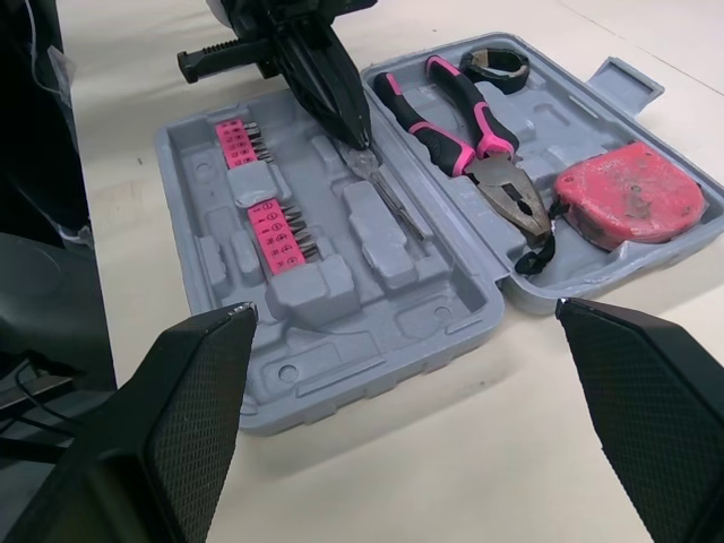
the point at column 613, row 108 further than 600 millimetres from cam
Reply YES or NO. NO
what is distance of the point at column 138, row 283 to the camera
Roughly is fine. 219 millimetres
Where along the depth axis is the point at column 377, row 153, counting from the camera? Roughly is fine. 253 millimetres
what is distance of the point at column 273, row 231 to the camera
Roughly is fine. 219 millimetres
